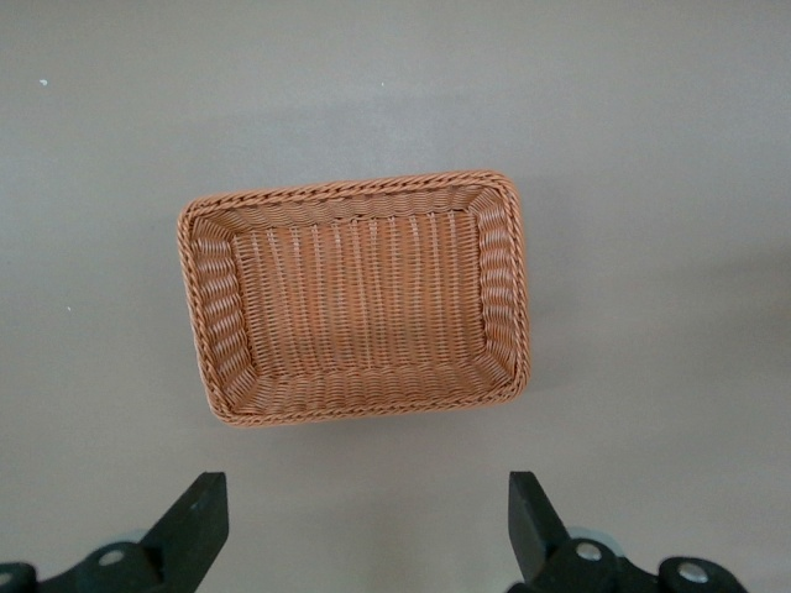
- i wonder if the brown basket located at (347,299) is wider than 20 cm
1: No
2: Yes
- 2
- Camera distance of the brown basket located at (347,299)?
1: 54.2 cm
2: 108.0 cm
- 1
